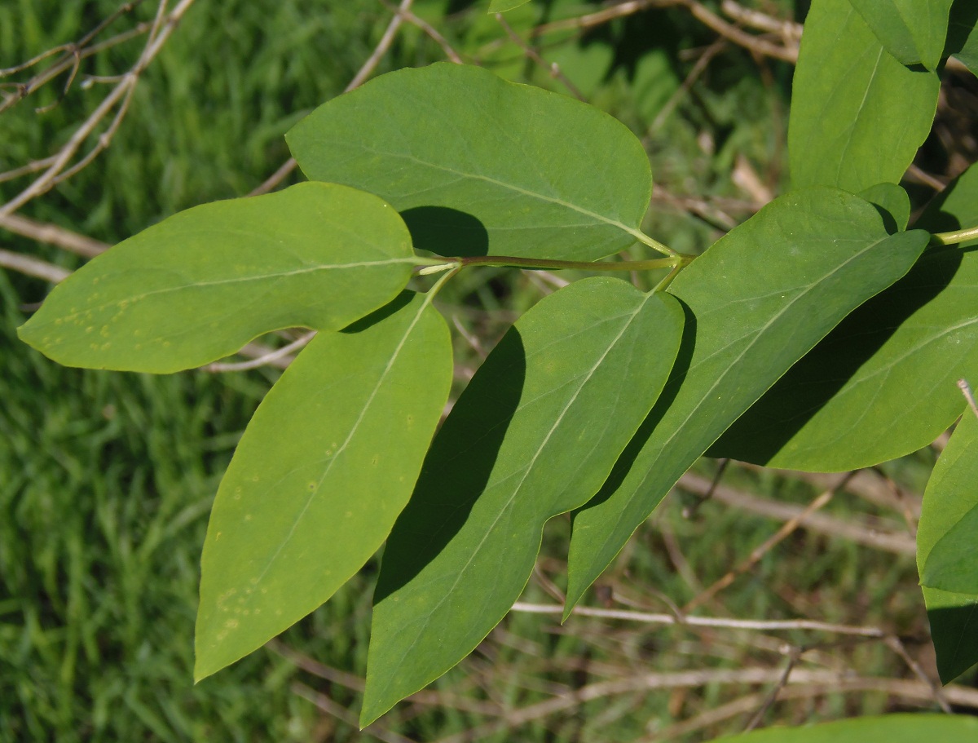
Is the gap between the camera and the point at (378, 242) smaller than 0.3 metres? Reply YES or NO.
YES.
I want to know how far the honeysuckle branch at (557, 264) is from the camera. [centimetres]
16.2 centimetres.
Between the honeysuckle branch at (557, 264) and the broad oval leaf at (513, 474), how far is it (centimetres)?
2.5 centimetres.
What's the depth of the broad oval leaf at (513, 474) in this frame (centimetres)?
15.4 centimetres.
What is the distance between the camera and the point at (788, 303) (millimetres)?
153 millimetres.
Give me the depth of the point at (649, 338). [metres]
0.155 metres.
